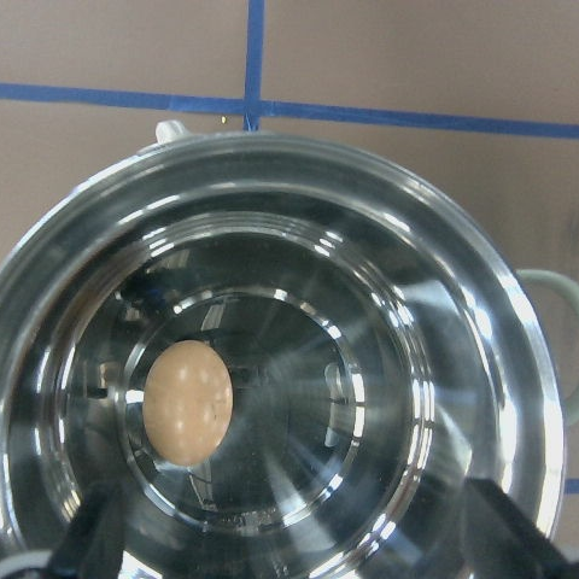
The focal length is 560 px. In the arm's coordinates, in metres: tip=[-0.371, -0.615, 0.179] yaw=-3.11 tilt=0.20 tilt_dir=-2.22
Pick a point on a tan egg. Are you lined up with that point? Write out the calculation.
Tan egg: at (187, 392)
Spot straight below the gripper: (235, 410)
Error right in the image ≈ -0.026 m
Error up in the image ≈ 0.014 m
Image right, in the arm's axes = (cos(yaw), sin(yaw)) = (cos(-3.11), sin(-3.11)) = (-1.000, -0.032)
Image up, in the arm's axes = (-sin(yaw), cos(yaw)) = (0.032, -1.000)
Move = error right * image right + error up * image up = -0.026 * (-1.000, -0.032) + 0.014 * (0.032, -1.000) = (0.026, -0.013) m
New position = tip + move = (-0.371, -0.615) + (0.026, -0.013) = (-0.345, -0.628) m
Length of the move = sqrt(0.026^2 + (-0.013)^2) = 0.029 m
Lined up (within 0.02 m)? 0.029 >= 0.02, so no
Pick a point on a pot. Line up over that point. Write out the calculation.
Pot: at (375, 332)
Spot straight below the gripper: (235, 410)
Error right in the image ≈ 0.071 m
Error up in the image ≈ 0.043 m
Image right, in the arm's axes = (cos(yaw), sin(yaw)) = (cos(-3.11), sin(-3.11)) = (-1.000, -0.032)
Image up, in the arm's axes = (-sin(yaw), cos(yaw)) = (0.032, -1.000)
Move = error right * image right + error up * image up = 0.071 * (-1.000, -0.032) + 0.043 * (0.032, -1.000) = (-0.070, -0.045) m
New position = tip + move = (-0.371, -0.615) + (-0.070, -0.045) = (-0.441, -0.660) m
Length of the move = sqrt((-0.070)^2 + (-0.045)^2) = 0.083 m
Lined up already (within 0.02 m)? 0.083 >= 0.02, so no
